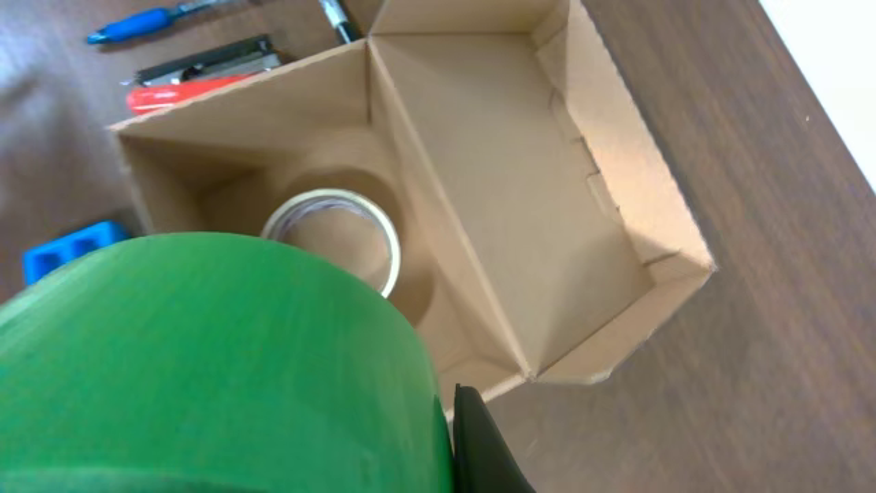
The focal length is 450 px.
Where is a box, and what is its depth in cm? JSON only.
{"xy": [479, 152], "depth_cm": 24.7}
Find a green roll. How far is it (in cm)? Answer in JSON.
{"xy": [207, 370], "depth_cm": 5.6}
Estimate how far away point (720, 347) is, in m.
0.332
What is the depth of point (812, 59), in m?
0.371
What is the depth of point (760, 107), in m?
0.371
